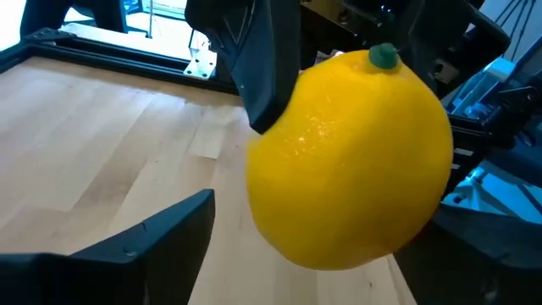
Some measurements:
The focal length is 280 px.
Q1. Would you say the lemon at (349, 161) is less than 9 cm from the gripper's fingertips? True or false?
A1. true

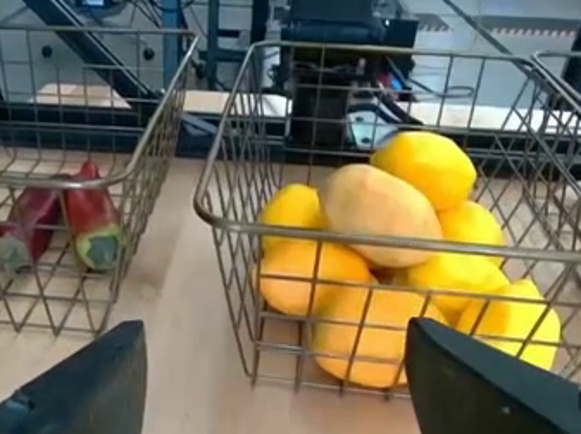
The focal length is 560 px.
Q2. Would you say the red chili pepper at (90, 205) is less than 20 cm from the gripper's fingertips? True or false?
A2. false

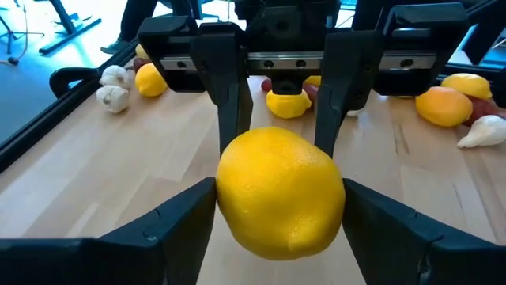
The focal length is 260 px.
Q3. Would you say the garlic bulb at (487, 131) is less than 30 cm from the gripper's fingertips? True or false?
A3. false

